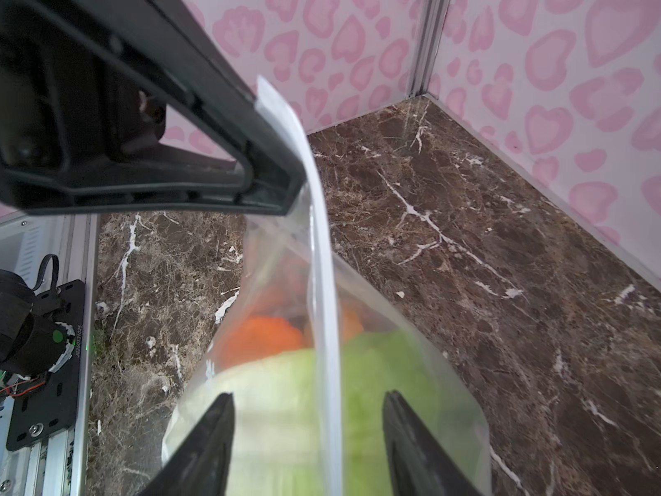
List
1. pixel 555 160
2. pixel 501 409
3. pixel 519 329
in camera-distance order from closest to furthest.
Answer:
pixel 501 409 → pixel 519 329 → pixel 555 160

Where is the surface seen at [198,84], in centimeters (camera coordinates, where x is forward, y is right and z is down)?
(5.8, -2.9, -3.3)

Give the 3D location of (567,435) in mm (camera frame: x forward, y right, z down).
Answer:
(301, 237, 177)

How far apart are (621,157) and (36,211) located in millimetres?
580

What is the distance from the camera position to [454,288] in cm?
38.9

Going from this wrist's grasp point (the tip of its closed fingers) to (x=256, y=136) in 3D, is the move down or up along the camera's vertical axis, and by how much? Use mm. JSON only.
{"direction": "up", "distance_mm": 76}

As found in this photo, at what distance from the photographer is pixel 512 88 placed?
49.7 cm

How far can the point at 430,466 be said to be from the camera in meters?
0.063

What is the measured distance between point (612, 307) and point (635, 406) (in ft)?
0.350

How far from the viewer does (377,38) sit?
0.569 metres

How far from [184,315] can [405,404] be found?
370mm

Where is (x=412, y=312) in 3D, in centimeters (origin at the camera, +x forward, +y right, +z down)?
(37.1, 10.4, 7.8)

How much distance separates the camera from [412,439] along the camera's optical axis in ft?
0.231

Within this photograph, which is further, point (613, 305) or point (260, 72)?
point (260, 72)

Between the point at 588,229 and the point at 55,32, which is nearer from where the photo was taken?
the point at 55,32

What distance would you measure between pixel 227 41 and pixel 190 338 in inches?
17.90

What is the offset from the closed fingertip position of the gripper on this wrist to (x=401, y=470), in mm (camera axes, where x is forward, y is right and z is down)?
(-15, 29, 7)

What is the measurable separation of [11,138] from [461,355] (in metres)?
0.391

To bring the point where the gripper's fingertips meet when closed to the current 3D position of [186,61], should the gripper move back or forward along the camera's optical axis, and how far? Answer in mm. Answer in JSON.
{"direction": "back", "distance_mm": 36}

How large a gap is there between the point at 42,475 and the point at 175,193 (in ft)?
1.380

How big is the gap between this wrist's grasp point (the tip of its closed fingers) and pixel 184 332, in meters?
0.331

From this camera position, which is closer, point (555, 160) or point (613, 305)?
point (613, 305)

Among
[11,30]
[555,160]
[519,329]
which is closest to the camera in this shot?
[11,30]

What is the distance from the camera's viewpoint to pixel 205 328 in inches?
14.26

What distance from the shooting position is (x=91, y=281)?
0.403m

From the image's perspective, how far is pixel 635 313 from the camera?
0.368 meters

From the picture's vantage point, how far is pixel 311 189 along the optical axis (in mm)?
74
